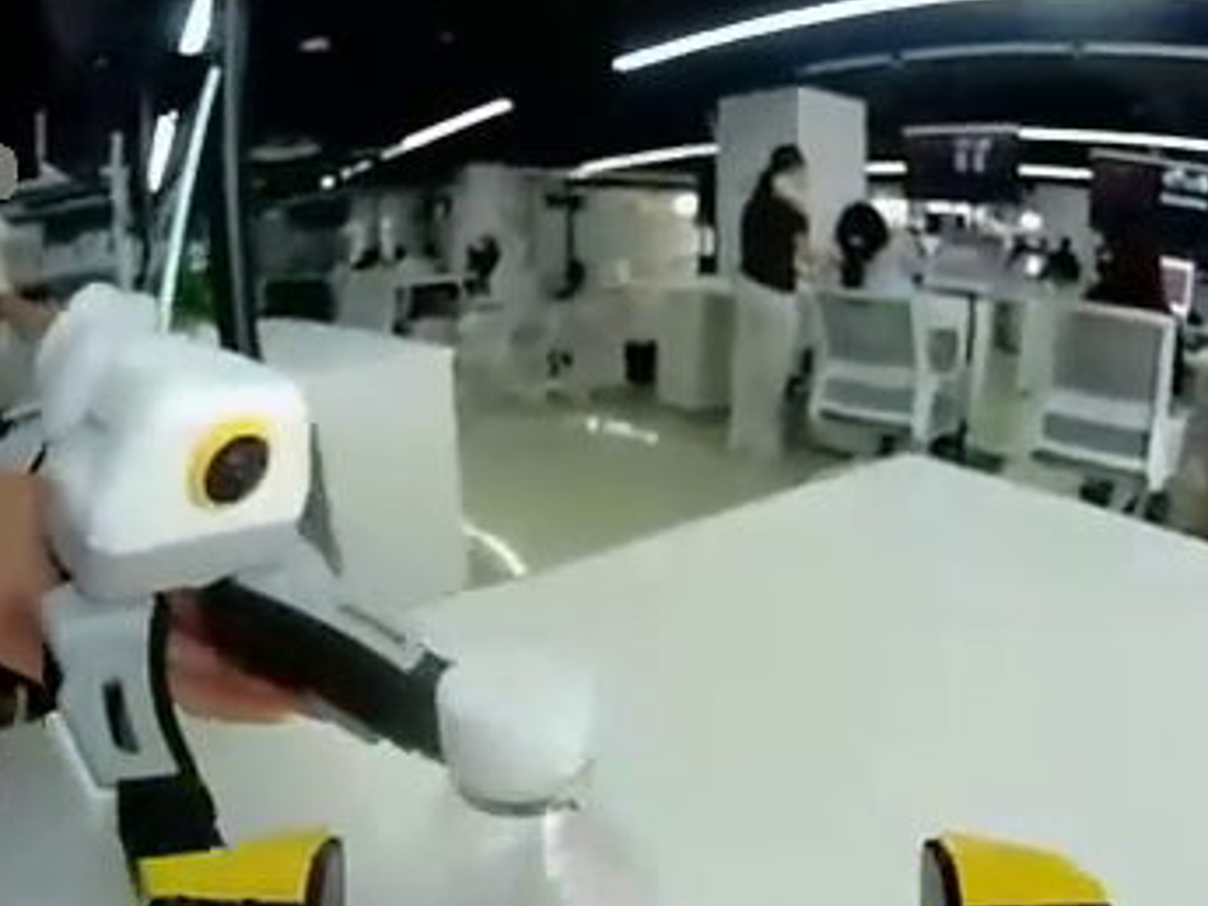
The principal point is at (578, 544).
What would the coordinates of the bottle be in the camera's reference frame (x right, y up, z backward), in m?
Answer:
[-0.013, -0.084, -0.148]
